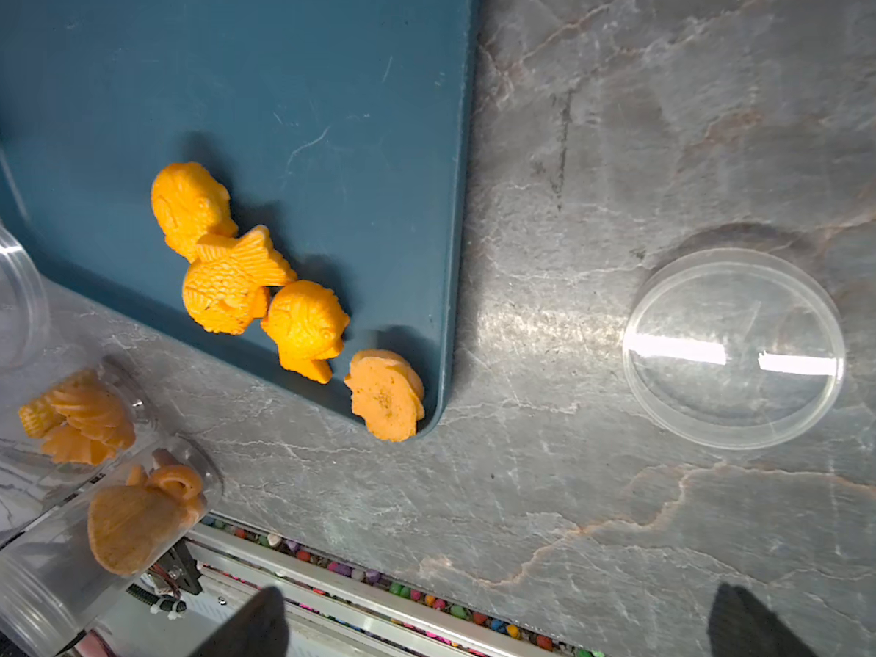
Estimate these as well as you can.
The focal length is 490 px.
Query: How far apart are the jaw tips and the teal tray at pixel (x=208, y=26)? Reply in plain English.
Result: I estimate 22.2 cm.
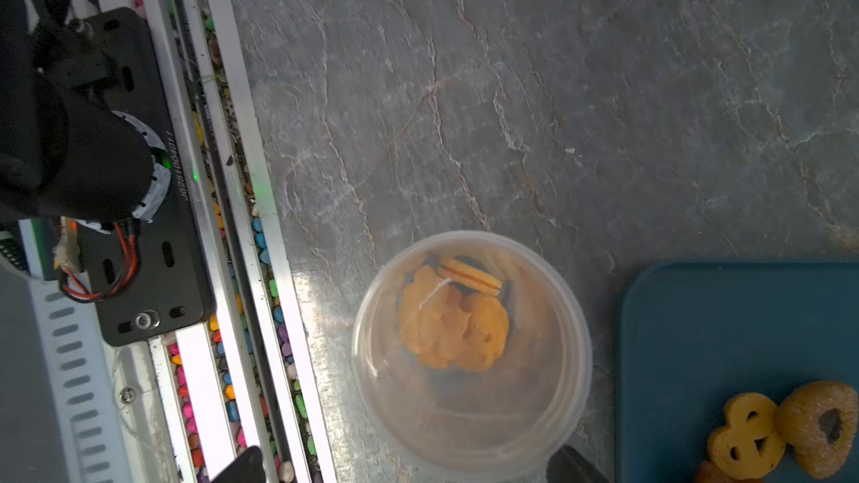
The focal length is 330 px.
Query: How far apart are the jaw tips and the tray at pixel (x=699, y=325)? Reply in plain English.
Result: I estimate 21.2 cm.
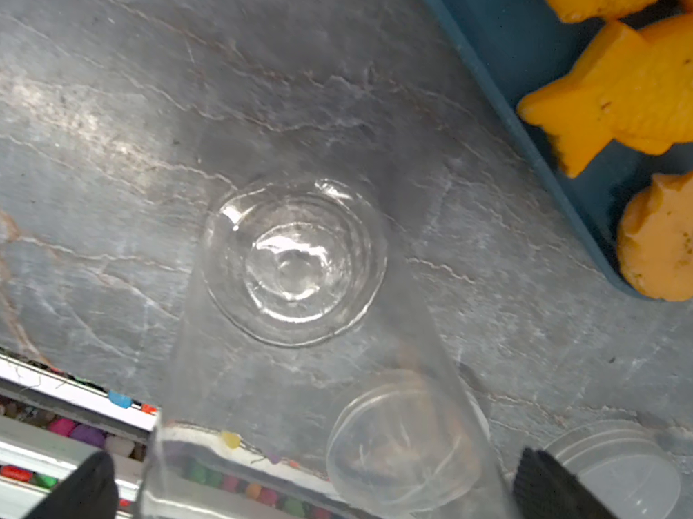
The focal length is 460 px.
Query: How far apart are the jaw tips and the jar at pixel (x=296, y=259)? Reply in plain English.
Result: I estimate 6.9 cm.
